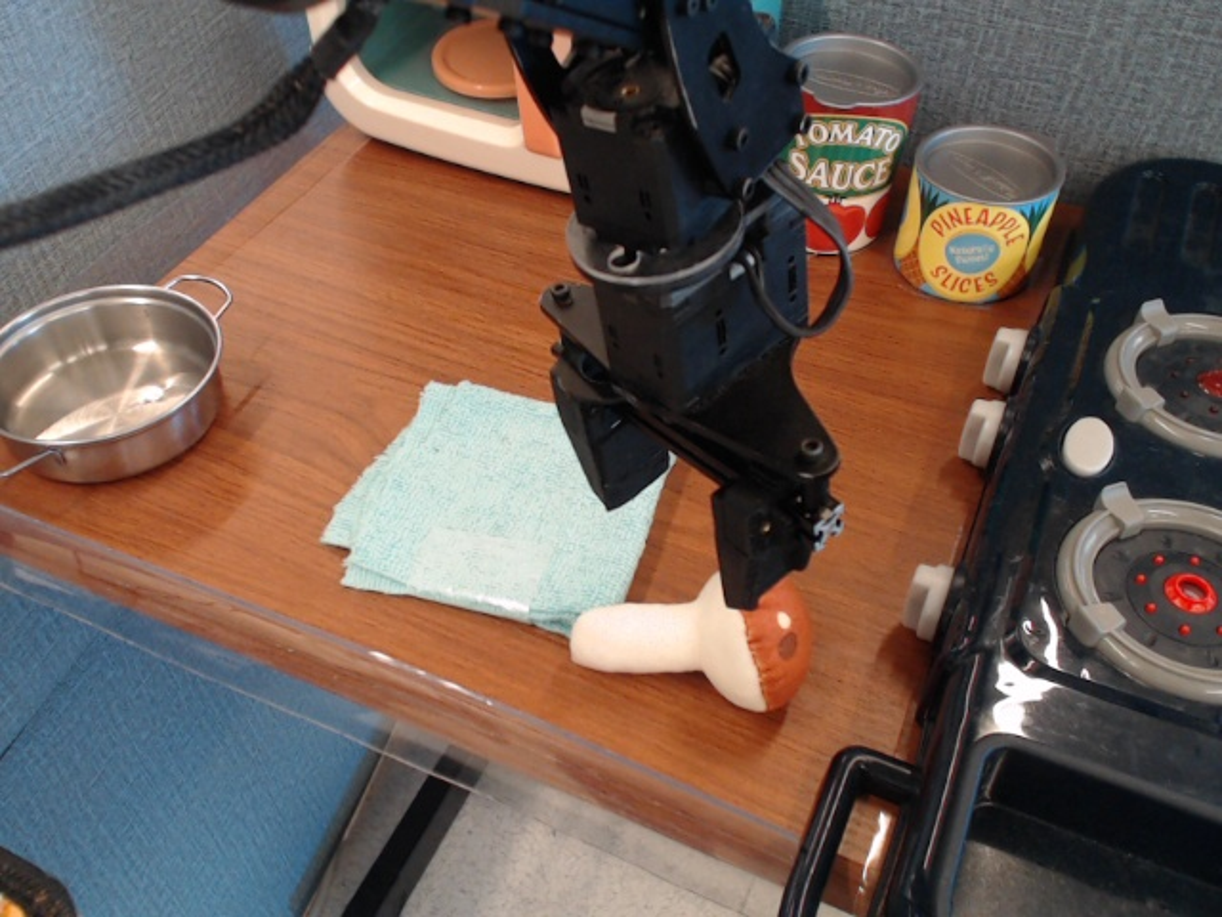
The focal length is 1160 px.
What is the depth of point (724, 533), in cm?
29.0
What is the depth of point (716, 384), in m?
0.282
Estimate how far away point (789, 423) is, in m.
0.272
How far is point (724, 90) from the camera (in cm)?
22.3
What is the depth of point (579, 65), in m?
0.250
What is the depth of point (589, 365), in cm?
31.8
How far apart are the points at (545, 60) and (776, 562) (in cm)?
14.3
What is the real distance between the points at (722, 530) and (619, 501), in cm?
6.6
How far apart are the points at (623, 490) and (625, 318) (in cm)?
8.7
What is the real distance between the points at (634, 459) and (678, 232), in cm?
11.2
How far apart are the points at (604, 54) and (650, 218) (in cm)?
3.6
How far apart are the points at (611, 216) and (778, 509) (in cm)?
8.1
